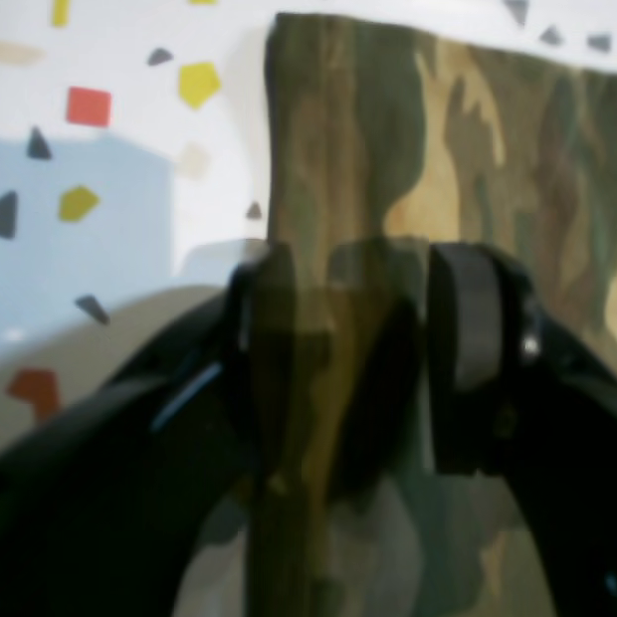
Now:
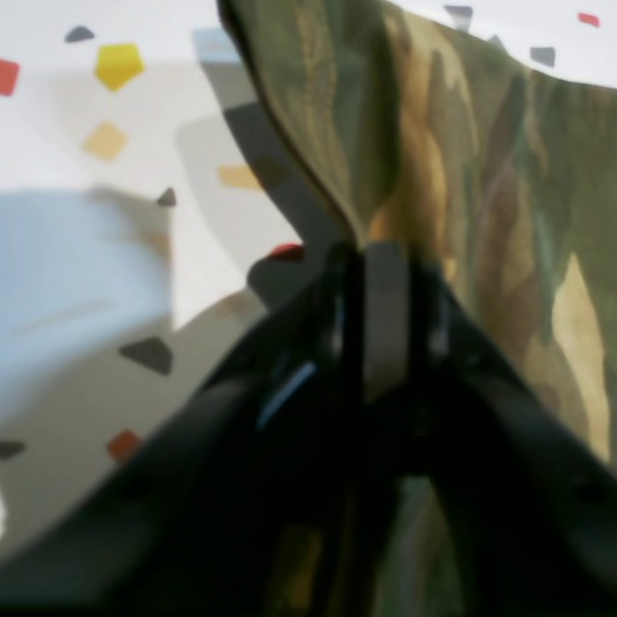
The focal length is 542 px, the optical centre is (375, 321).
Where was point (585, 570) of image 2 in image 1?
on the gripper
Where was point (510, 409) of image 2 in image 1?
on the gripper
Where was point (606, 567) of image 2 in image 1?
on the gripper
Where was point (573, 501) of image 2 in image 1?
on the gripper
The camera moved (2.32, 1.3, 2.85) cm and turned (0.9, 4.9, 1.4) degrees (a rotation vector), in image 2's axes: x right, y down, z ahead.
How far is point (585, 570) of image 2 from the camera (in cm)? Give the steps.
In image 1: it moves with the camera, so can't triangulate
Estimated depth ≈ 5.5 cm
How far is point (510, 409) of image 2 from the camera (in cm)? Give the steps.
In image 1: it moves with the camera, so can't triangulate
Estimated depth ≈ 7.7 cm
